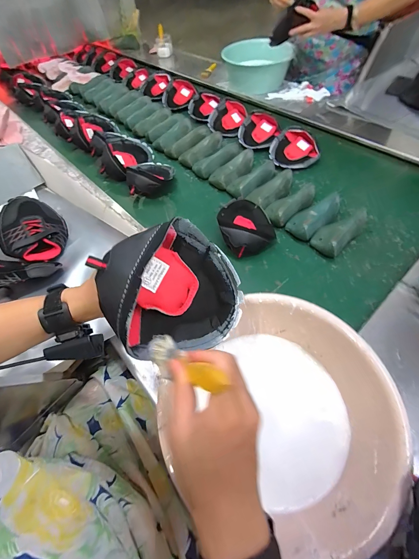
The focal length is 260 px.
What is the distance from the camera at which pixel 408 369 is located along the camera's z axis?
498 mm

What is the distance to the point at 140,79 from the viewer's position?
50.92 inches

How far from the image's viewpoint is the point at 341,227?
66.6cm

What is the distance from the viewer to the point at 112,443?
0.422 meters

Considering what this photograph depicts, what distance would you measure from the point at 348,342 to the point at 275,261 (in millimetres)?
308

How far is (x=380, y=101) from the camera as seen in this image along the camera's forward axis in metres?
1.077

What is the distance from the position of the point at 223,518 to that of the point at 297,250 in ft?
1.967

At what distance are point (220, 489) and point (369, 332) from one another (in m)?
0.463

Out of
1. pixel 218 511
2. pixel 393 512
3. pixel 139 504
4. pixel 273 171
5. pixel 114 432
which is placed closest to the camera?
pixel 218 511

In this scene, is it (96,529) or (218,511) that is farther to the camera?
(96,529)

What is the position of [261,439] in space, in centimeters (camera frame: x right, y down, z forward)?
(8.2, 25.6, 43.7)

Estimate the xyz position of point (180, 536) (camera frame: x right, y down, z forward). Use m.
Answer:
(-0.041, 0.342, 0.363)

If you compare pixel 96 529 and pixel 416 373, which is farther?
pixel 416 373

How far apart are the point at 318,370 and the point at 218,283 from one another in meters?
0.262

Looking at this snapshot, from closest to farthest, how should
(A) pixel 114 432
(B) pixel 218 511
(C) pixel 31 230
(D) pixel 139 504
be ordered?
1. (B) pixel 218 511
2. (D) pixel 139 504
3. (A) pixel 114 432
4. (C) pixel 31 230

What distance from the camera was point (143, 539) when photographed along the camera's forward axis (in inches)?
12.20

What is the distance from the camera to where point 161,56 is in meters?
1.513

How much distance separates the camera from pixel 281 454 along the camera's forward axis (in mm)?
419

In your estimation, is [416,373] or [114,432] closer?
[114,432]

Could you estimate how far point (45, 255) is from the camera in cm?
62.5

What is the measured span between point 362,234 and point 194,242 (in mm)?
591

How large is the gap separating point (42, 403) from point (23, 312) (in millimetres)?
241

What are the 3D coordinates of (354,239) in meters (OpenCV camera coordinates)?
(0.378, -0.106, 0.705)
